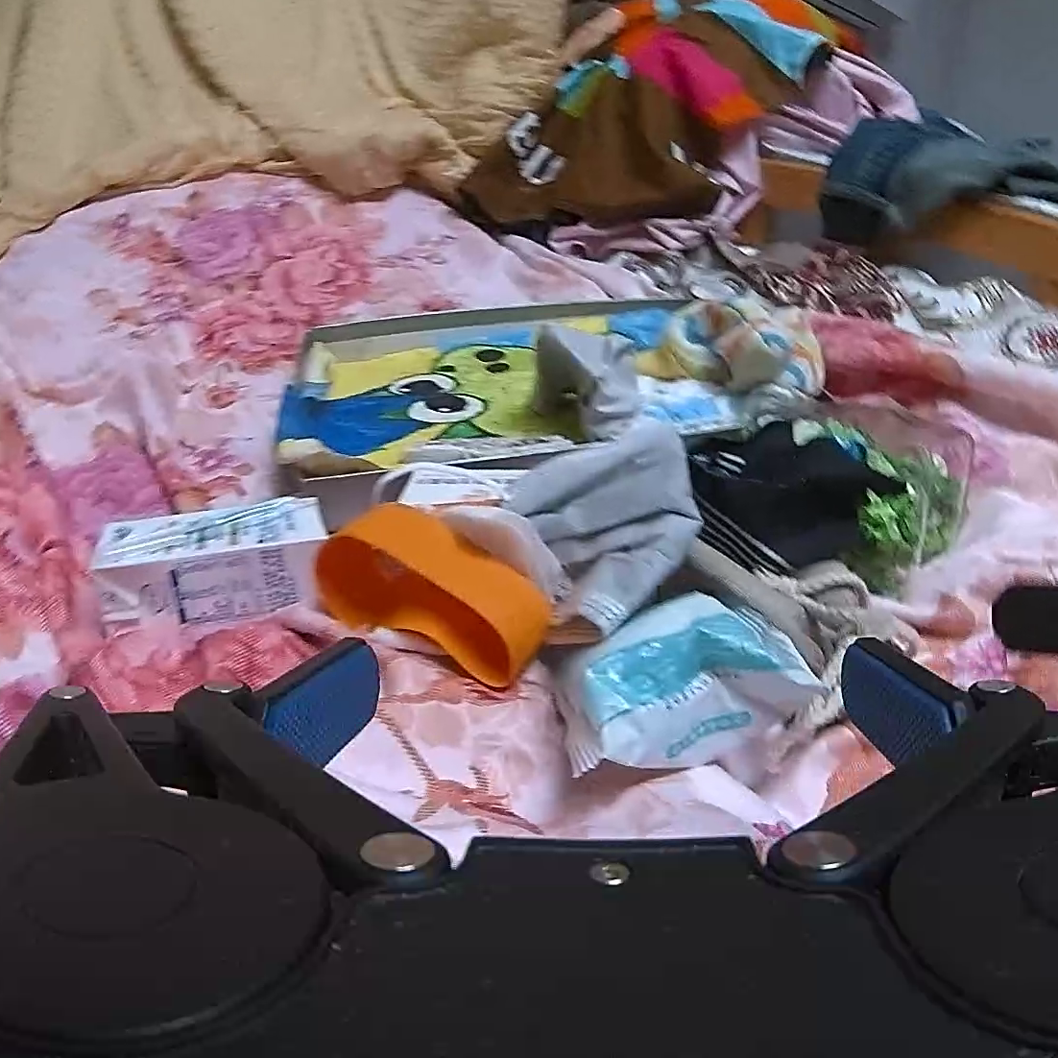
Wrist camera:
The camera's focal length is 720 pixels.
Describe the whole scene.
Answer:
A black gripper with blue pads faces a cluttered bed with a pink floral cover. On it lie an open box with a cartoon picture, a white carton, an orange band-like item, grey fabric, a teal and white packet and some green leafy material. Behind them are a beige fuzzy blanket, a colourful brown item and some denim.
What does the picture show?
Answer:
It shows a gripper in front of a jumble of household items on a bed.
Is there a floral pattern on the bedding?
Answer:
Yes, the pink bedding has a floral pattern.
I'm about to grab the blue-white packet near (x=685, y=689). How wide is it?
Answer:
~5.7 centimetres
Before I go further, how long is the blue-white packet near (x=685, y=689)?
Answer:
~8.2 centimetres
